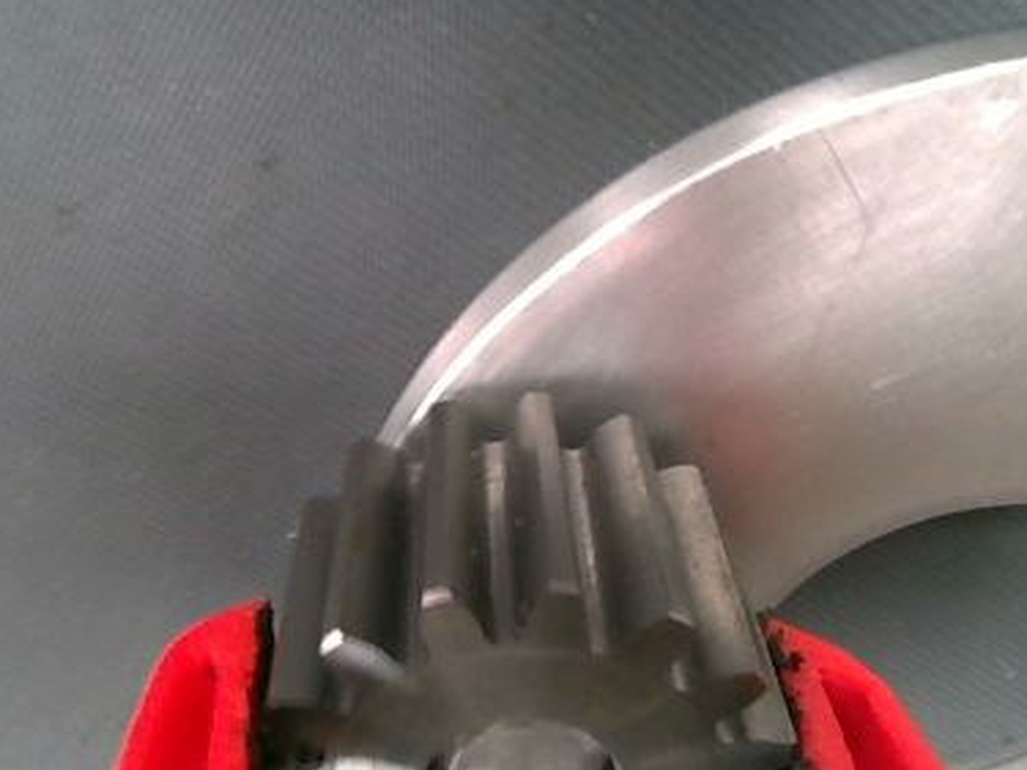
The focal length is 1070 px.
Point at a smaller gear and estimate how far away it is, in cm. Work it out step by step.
Position in the image: (521, 683)
Edge pixels: (276, 662), (766, 647)
Span in the image = sqrt((766 - 276)^2 + (662 - 647)^2) = 490 px
Physical span ≈ 3.7 cm
Distance from the camera = focal length * physical span / span in the image = 1070 * 3.7 / 490 = 8.1 cm
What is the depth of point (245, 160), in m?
0.10
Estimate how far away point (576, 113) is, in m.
0.09
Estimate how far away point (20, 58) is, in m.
0.09
